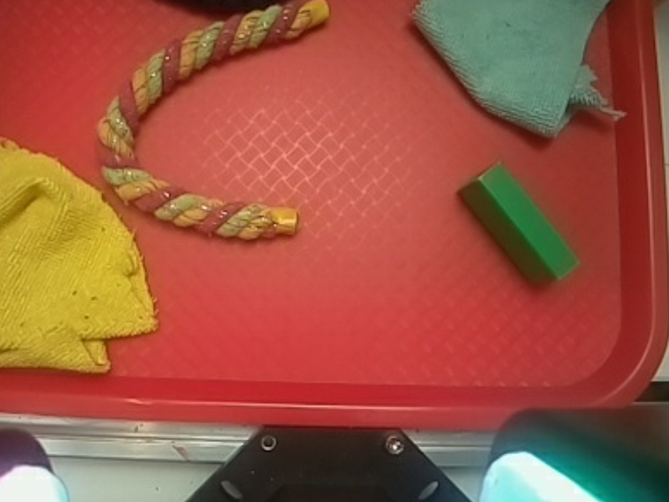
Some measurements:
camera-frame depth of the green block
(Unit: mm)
257 mm.
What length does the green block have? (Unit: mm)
60 mm.
